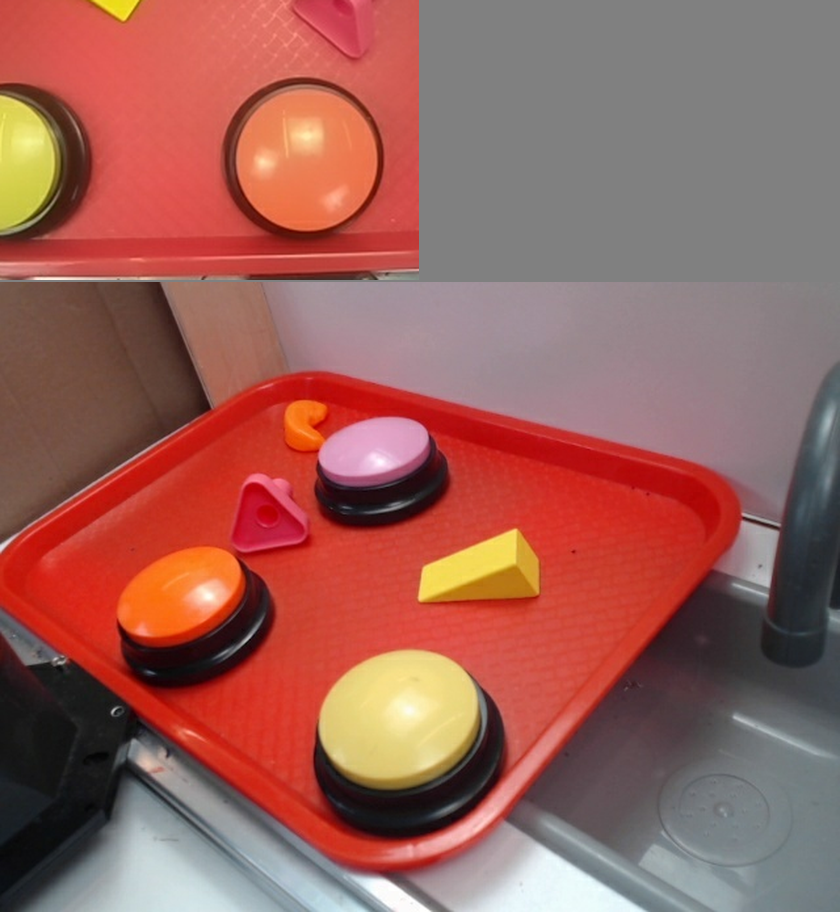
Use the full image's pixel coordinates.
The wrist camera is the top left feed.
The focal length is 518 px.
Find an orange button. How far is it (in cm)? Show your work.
Location: (303, 157)
Edge pixels: (225, 157), (382, 157)
Size in the image = 382 − 225 = 157 px
True size ≈ 7.8 cm
Distance = focal length × true size ÷ size in the image = 518 × 7.8 ÷ 157 = 25.7 cm
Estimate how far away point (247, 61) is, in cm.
29.1
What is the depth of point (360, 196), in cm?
25.6
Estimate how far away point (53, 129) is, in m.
0.265
